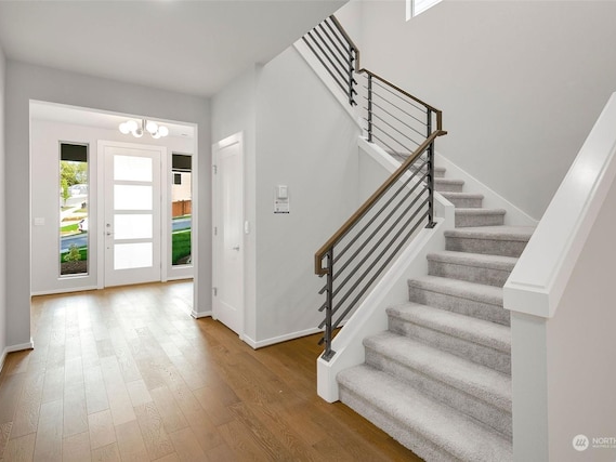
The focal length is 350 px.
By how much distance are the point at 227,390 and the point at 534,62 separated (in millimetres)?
4224

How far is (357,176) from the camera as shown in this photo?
159 inches

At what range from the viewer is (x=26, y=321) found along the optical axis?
3378 millimetres

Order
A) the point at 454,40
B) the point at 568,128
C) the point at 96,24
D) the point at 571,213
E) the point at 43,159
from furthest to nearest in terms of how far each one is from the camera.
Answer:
the point at 43,159
the point at 454,40
the point at 568,128
the point at 96,24
the point at 571,213

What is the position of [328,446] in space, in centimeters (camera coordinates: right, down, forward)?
(12, 122, 196)

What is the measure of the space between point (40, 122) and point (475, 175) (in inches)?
261

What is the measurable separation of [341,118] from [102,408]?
341 cm

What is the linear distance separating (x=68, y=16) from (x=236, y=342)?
3.08 metres

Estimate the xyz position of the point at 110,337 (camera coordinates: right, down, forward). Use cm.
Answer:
(-208, 112, 367)

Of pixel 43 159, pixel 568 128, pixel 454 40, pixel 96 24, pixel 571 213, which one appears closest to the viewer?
pixel 571 213

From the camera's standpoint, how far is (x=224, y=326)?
13.2ft

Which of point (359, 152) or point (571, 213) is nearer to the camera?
point (571, 213)

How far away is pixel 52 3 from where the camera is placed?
2433 mm

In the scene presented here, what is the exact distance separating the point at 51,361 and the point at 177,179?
4.47 meters

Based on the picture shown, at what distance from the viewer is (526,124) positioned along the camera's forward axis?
364 cm

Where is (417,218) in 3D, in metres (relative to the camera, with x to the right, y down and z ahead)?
(1.11, -0.13, 3.54)

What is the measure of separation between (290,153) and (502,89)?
8.06 feet

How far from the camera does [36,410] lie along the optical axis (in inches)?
91.3

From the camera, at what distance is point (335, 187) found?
3869mm

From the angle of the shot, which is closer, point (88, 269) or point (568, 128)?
point (568, 128)

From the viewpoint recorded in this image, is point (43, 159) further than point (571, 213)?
Yes

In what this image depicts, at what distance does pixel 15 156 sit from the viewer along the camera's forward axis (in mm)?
3343

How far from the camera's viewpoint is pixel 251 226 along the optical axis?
344 centimetres
